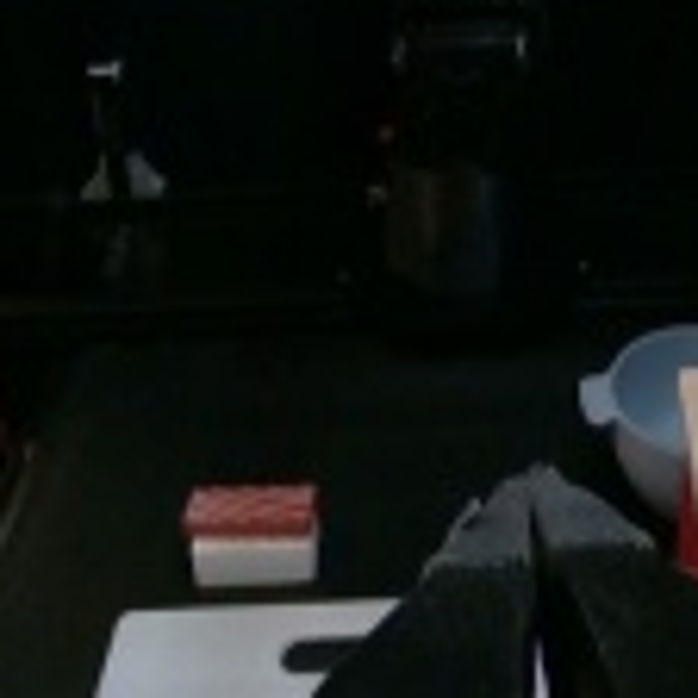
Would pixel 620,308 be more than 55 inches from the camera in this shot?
no
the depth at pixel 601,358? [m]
Its depth is about 0.728 meters.
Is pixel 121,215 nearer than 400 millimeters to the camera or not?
no
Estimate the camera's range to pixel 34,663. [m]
Maybe 0.553 meters.
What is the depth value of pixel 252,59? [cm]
About 90.1 centimeters.
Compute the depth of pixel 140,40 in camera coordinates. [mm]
The depth is 900 millimeters.
